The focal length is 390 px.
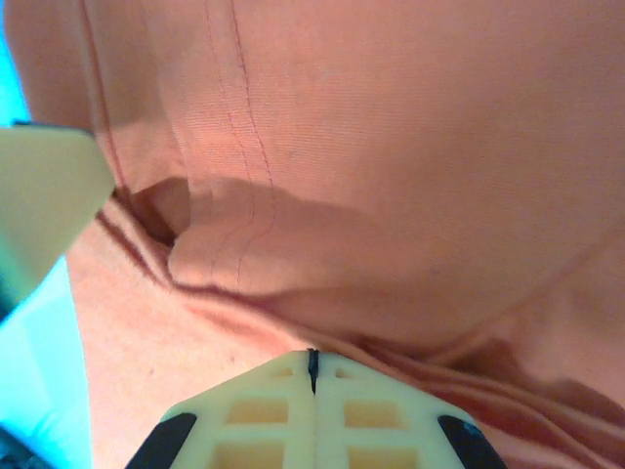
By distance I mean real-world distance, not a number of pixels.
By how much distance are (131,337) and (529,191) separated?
14.7 centimetres

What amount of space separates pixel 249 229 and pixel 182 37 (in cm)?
5.3

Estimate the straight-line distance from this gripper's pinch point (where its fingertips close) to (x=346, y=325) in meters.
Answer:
0.014

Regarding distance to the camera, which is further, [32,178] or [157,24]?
[157,24]

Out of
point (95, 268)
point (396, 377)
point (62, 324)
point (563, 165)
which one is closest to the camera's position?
point (563, 165)

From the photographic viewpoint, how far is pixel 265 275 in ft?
0.343

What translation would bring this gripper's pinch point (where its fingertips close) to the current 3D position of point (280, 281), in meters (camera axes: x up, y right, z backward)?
(0.021, -0.009, -0.010)

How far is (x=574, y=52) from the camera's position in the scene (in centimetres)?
6.3

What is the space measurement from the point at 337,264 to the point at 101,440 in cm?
19.0

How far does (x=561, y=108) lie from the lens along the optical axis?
2.63 inches

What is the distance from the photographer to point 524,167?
0.073m

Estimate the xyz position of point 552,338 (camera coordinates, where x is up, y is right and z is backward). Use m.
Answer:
(-0.022, 0.052, -0.082)

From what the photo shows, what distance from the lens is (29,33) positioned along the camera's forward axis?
0.125 metres

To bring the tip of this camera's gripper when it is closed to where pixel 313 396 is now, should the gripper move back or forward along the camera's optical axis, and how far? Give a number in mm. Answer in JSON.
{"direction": "back", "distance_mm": 25}

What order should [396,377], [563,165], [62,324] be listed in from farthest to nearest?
1. [62,324]
2. [396,377]
3. [563,165]

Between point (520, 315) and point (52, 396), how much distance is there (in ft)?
0.988

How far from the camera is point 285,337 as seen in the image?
0.106 m

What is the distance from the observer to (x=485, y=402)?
87mm

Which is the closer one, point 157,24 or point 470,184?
point 470,184

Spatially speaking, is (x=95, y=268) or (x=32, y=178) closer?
(x=32, y=178)

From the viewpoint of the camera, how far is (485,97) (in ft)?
0.235

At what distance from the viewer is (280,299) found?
0.106 m

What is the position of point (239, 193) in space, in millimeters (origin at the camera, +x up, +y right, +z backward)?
(11, -20, -106)

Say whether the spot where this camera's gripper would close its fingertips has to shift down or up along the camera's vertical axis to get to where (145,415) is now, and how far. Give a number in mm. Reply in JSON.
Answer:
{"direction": "down", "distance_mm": 49}

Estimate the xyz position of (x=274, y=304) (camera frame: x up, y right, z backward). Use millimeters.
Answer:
(-19, -10, -107)

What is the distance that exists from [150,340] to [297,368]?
3.47 inches

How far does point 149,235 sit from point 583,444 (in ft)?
0.420
